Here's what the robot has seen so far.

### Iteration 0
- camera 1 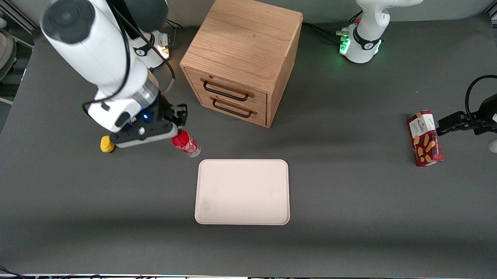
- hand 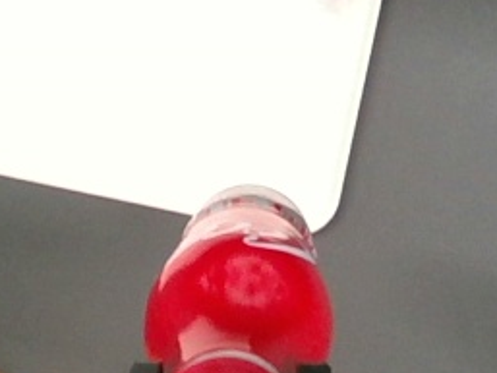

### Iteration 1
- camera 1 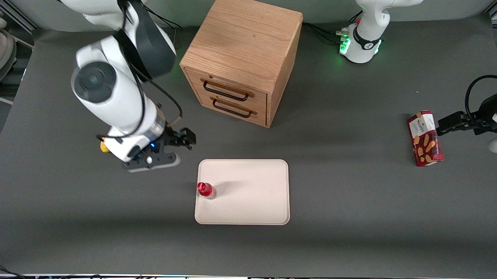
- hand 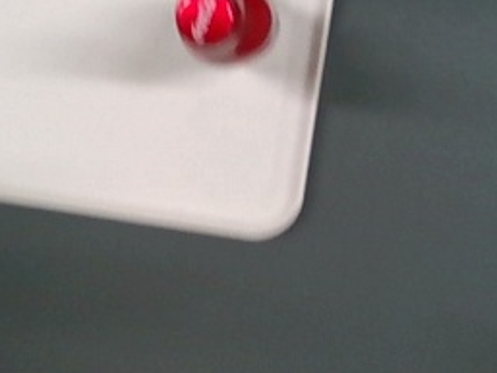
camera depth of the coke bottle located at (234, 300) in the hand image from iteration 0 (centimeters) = 18
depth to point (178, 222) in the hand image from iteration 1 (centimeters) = 53
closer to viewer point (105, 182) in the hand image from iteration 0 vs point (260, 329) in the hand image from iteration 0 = point (260, 329) in the hand image from iteration 0
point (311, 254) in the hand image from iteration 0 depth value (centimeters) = 22
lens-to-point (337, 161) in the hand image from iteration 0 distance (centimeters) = 58
